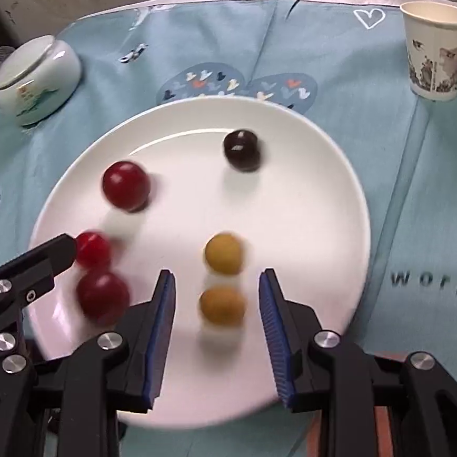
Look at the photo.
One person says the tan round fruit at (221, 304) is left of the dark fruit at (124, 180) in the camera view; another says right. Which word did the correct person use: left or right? Right
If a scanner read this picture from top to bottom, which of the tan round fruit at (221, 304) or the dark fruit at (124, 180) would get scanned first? The dark fruit
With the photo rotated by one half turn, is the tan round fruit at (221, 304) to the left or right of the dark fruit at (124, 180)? Left
